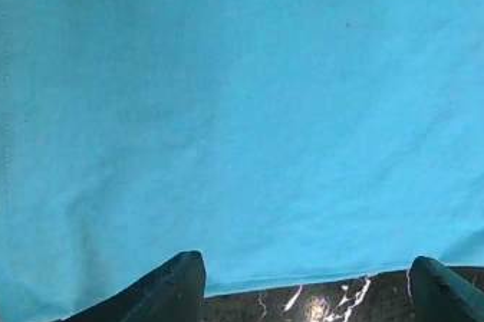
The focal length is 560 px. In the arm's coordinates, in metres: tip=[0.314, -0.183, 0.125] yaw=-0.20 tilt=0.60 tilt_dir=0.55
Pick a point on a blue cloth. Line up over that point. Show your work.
Blue cloth: at (290, 62)
Where the gripper would land: (193, 133)
Gap right in the image ≈ 0.046 m
Gap up in the image ≈ 0.027 m
Image right, in the arm's axes = (cos(yaw), sin(yaw)) = (cos(-0.20), sin(-0.20)) = (0.980, -0.199)
Image up, in the arm's axes = (-sin(yaw), cos(yaw)) = (0.199, 0.980)
Move = gap right × image right + gap up × image up = 0.046 × (0.980, -0.199) + 0.027 × (0.199, 0.980) = (0.050, 0.017) m
New position = tip + move = (0.314, -0.183) + (0.050, 0.017) = (0.364, -0.166) m
Distance to move = √(0.050² + 0.017²) = 0.053 m
Lined up before the move (within 0.02 m)? 0.053 ≥ 0.02, so no
